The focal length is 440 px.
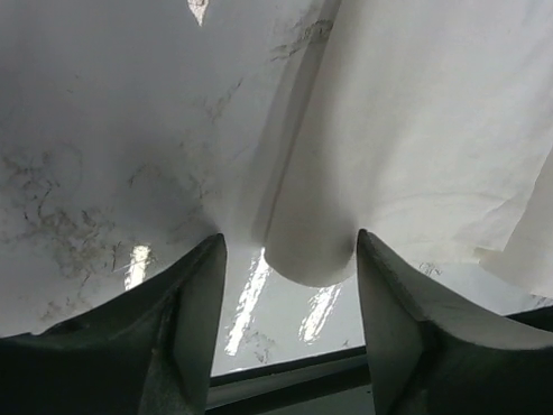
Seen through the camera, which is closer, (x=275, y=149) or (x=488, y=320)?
(x=488, y=320)

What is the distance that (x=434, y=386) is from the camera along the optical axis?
0.219 ft

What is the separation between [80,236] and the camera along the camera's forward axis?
5.08 inches

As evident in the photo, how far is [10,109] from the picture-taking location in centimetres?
10.2

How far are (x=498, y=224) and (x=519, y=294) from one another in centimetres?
12.5

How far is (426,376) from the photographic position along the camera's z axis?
70mm

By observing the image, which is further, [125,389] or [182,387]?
[182,387]

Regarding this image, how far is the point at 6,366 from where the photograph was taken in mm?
43

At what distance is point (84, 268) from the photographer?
0.445ft

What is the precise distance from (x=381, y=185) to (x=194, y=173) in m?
0.072

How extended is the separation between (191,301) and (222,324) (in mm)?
82

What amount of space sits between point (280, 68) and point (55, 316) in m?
0.104

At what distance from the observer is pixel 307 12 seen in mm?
120

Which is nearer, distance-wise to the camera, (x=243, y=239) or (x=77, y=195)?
(x=77, y=195)

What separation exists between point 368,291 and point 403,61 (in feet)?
0.252

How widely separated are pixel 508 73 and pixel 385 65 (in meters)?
0.064

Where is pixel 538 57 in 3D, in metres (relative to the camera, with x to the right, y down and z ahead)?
(0.108, -0.061, 0.173)

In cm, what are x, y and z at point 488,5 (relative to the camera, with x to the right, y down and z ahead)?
(7.3, -7.0, 14.6)

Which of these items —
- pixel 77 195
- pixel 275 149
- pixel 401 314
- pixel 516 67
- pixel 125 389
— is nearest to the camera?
pixel 125 389

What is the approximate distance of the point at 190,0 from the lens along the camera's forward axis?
105 millimetres

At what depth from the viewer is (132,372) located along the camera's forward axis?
2.62 inches

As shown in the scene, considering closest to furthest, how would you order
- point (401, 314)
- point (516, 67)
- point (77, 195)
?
point (401, 314)
point (77, 195)
point (516, 67)

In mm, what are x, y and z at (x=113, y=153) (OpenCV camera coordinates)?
(-44, -15, 119)
